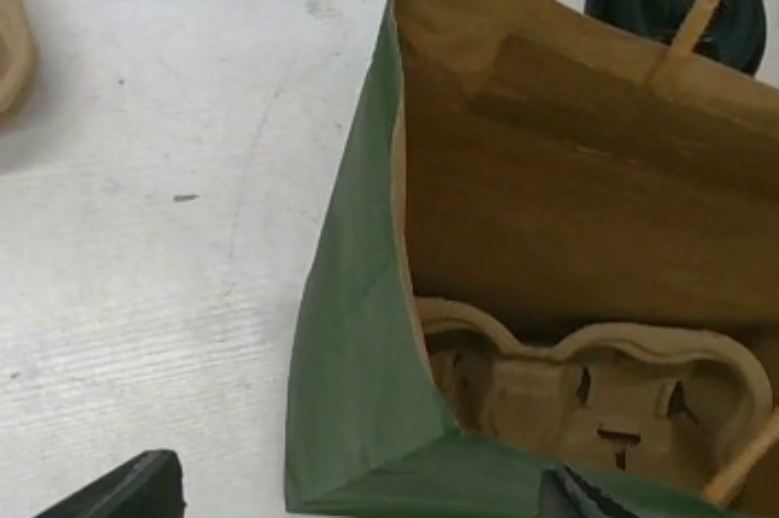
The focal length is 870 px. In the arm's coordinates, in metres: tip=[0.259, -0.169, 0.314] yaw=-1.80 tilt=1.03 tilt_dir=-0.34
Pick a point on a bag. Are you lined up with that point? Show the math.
Bag: at (556, 172)
Spot straight below the gripper: (276, 486)
Offset right in the picture: about 0.075 m
Offset up in the picture: about 0.097 m
Picture right, in the arm's axes = (cos(yaw), sin(yaw)) = (cos(-1.80), sin(-1.80)) = (-0.227, -0.974)
Picture up, in the arm's axes = (-sin(yaw), cos(yaw)) = (0.974, -0.227)
Move = offset right * picture right + offset up * picture up = 0.075 * (-0.227, -0.974) + 0.097 * (0.974, -0.227) = (0.077, -0.095) m
New position = tip + move = (0.259, -0.169) + (0.077, -0.095) = (0.336, -0.264) m
Length of the move = sqrt(0.077^2 + (-0.095)^2) = 0.122 m
Lined up (within 0.02 m)? 0.122 >= 0.02, so no
